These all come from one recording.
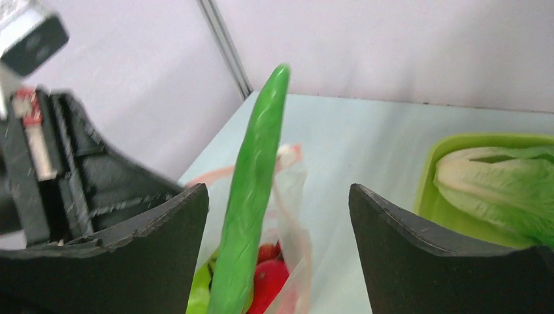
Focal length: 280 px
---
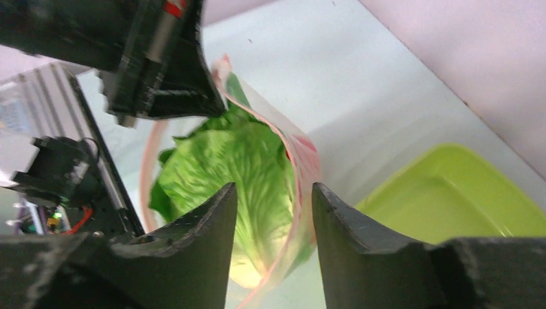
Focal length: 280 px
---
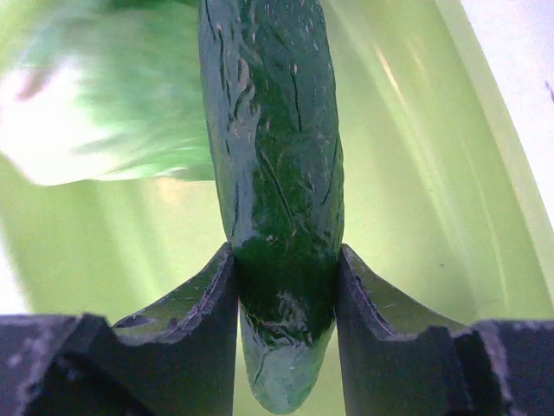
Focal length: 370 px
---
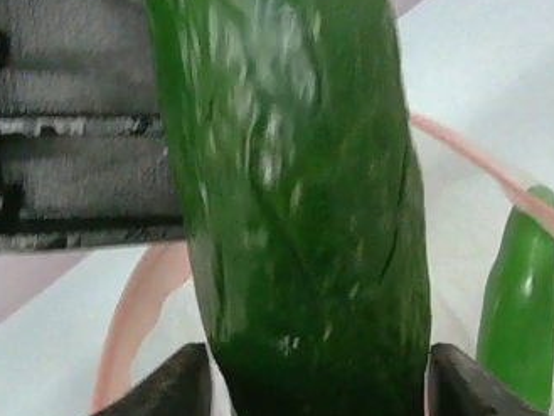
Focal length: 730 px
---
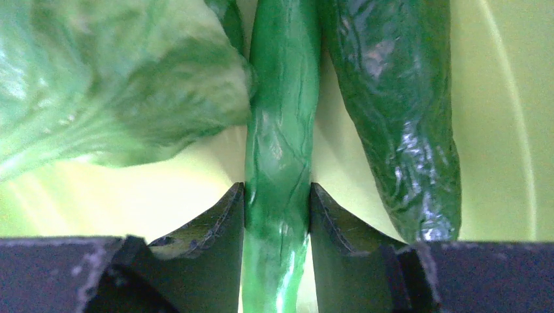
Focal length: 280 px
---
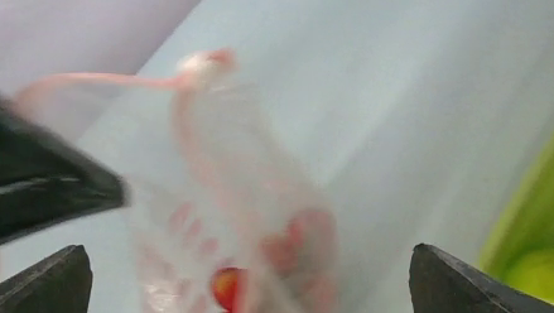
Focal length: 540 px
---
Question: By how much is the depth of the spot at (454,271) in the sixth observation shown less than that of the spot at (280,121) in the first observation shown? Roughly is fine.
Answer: 3 inches.

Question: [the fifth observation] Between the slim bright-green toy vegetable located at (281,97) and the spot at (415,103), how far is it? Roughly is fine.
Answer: About 2 inches.

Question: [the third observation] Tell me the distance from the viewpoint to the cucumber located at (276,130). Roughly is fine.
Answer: About 4 inches.

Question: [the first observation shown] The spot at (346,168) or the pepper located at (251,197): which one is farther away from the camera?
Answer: The spot at (346,168).

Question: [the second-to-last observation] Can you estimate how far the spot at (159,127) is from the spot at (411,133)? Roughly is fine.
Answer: About 3 inches.

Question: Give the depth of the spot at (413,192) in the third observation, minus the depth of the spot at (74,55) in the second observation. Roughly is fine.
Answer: 3 inches.

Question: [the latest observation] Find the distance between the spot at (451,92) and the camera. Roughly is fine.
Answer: About 22 inches.

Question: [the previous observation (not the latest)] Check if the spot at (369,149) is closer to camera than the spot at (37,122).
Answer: No.

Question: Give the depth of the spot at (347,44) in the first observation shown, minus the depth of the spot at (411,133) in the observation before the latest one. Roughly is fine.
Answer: 21 inches.

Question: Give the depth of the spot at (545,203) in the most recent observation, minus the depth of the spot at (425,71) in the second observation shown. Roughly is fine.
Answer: -9 inches.

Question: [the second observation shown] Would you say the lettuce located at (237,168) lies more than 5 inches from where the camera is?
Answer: Yes.

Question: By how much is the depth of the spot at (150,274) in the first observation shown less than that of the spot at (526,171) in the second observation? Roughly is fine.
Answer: 19 inches.

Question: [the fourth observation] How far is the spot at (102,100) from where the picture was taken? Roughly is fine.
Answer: About 6 inches.

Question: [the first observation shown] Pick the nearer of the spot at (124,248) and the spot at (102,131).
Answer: The spot at (124,248).

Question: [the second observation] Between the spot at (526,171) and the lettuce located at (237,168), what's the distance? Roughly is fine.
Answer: About 25 inches.

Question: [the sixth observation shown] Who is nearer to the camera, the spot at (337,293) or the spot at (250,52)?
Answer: The spot at (337,293).

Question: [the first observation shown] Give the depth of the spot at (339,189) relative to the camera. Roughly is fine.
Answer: About 21 inches.

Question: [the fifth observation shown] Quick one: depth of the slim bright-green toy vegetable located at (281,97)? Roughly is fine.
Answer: About 4 inches.

